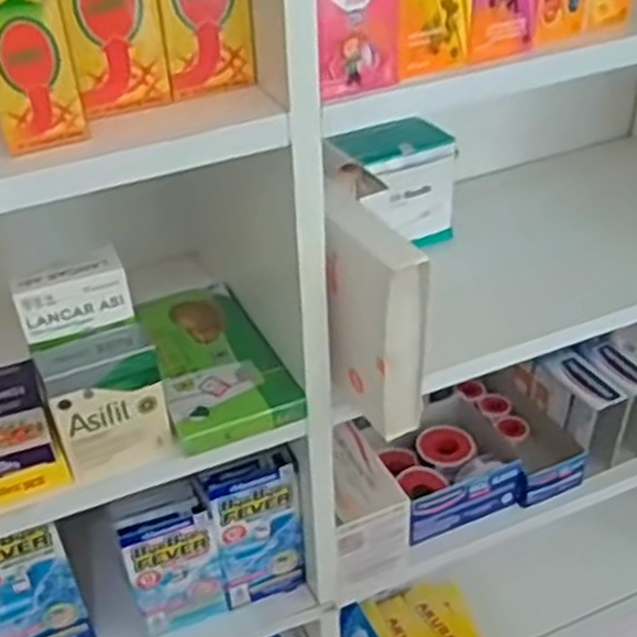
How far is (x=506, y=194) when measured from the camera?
3.292 feet

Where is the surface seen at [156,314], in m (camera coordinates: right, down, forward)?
(-0.126, -0.001, 0.684)

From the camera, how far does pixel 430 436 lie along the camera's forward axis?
0.839 metres

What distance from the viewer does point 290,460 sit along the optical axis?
2.288 feet

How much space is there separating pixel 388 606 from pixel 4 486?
1.797 feet

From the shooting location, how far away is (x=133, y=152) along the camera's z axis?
502 mm

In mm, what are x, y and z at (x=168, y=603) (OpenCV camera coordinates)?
(-123, 236, 699)

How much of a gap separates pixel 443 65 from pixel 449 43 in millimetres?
14

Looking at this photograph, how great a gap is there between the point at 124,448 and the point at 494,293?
59.4cm

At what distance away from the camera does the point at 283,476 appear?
0.675m

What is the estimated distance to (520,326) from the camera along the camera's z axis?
41.60 inches

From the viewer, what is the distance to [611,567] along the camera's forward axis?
3.388 ft

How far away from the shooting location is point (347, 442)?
77.8cm

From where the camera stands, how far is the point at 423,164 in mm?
747

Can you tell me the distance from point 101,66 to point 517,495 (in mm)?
537

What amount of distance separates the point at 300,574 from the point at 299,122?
419 millimetres

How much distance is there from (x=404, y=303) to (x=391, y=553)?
308 mm

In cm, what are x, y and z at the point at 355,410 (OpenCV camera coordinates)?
(2.7, 6.8, 62.2)
